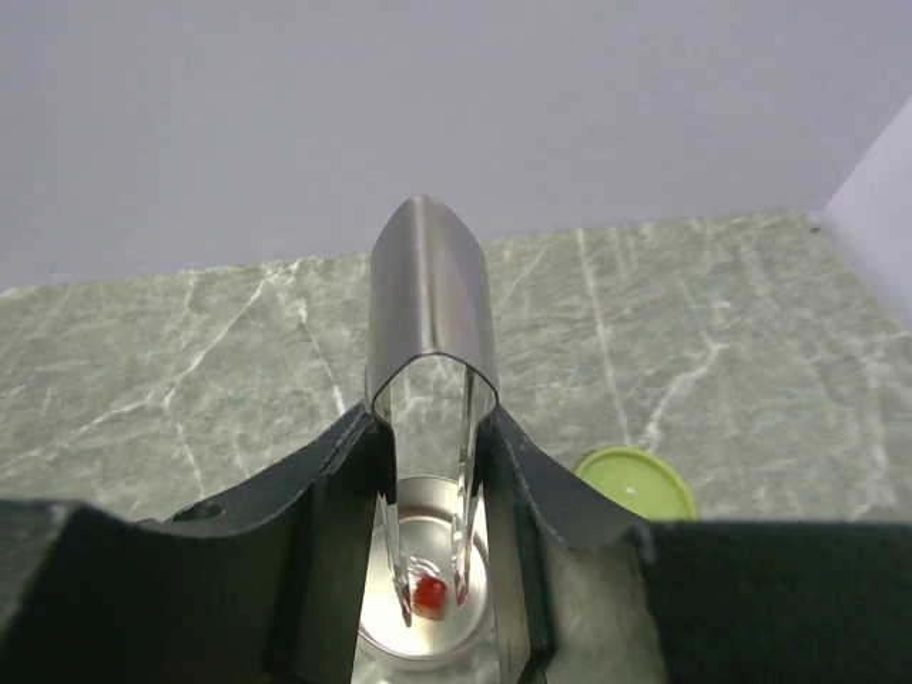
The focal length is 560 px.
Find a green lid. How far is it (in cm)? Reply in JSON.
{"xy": [637, 480], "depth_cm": 46.1}
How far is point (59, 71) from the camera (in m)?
0.41
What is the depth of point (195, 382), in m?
0.48
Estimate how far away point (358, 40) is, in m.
0.44
